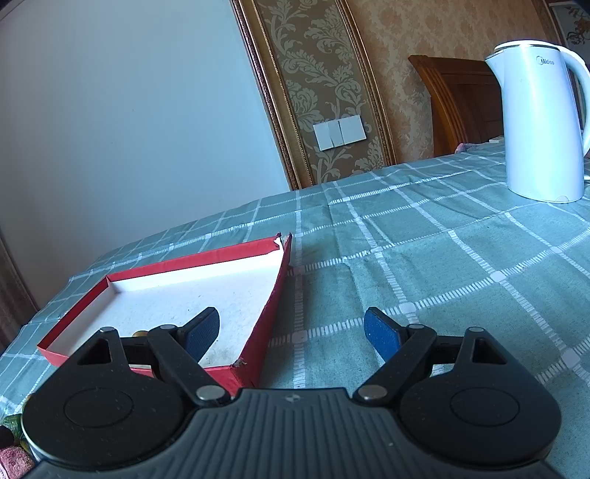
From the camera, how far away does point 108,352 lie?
0.076 m

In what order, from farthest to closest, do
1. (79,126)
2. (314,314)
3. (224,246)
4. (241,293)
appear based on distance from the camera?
(79,126) → (224,246) → (241,293) → (314,314)

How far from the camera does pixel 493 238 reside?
9.28 inches

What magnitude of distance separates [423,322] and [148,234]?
917 mm

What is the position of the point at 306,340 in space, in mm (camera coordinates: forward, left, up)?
(203, -12, -73)

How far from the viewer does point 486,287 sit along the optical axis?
184 mm

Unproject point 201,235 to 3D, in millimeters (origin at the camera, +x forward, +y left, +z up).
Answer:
(542, 183, 20)

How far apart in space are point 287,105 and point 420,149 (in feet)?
1.898

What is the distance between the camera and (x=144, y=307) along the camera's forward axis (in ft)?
1.037

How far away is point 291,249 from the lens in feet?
1.182

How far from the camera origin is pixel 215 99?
76.9 centimetres

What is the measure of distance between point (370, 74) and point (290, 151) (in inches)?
16.33

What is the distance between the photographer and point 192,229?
616 millimetres

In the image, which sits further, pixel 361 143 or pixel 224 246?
pixel 361 143

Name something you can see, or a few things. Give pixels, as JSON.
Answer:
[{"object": "white kettle", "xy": [539, 124]}]

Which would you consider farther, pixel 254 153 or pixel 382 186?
pixel 254 153

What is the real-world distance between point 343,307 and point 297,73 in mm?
794

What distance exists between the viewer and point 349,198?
0.478 metres
